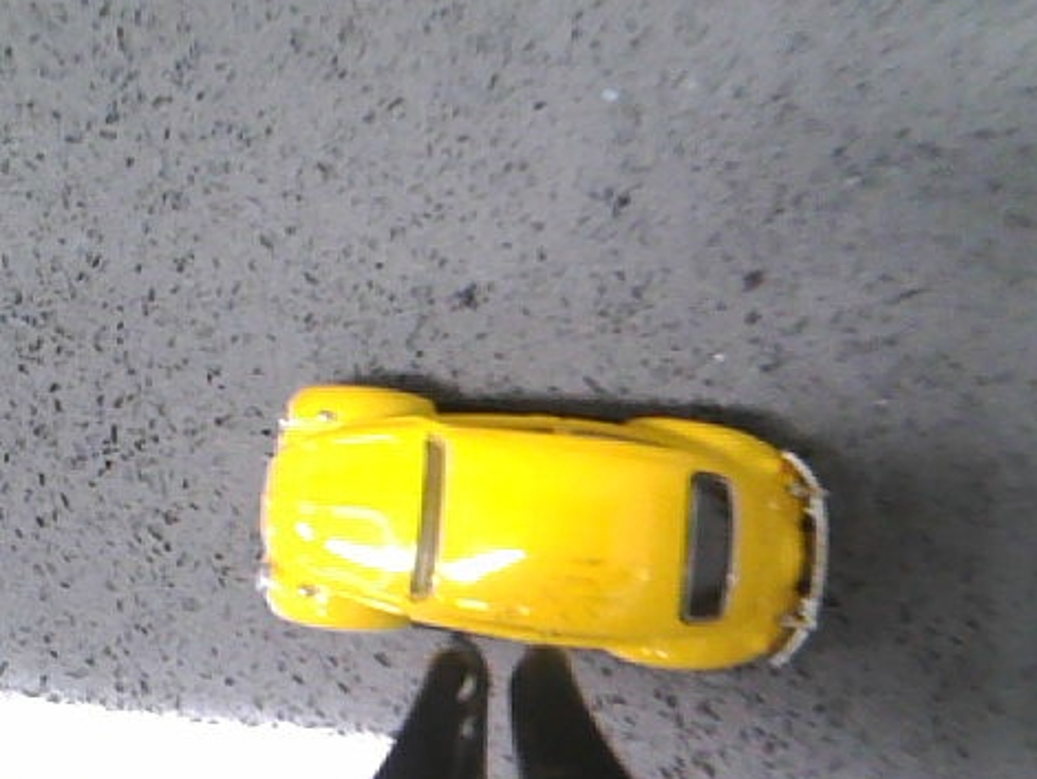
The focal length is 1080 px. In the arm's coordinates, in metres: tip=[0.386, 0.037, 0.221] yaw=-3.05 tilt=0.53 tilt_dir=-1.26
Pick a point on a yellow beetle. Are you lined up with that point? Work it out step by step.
Yellow beetle: at (660, 543)
Going straight down, the gripper lands at: (554, 665)
Error right in the image ~ 0.021 m
Error up in the image ~ 0.022 m
Image right, in the arm's axes = (cos(yaw), sin(yaw)) = (cos(-3.05), sin(-3.05)) = (-0.996, -0.091)
Image up, in the arm's axes = (-sin(yaw), cos(yaw)) = (0.091, -0.996)
Move = error right * image right + error up * image up = 0.021 * (-0.996, -0.091) + 0.022 * (0.091, -0.996) = (-0.019, -0.024) m
New position = tip + move = (0.386, 0.037) + (-0.019, -0.024) = (0.367, 0.013) m
Length of the move = sqrt((-0.019)**2 + (-0.024)**2) = 0.031 m
Lined up (within 0.02 m)? 0.031 >= 0.02, so no
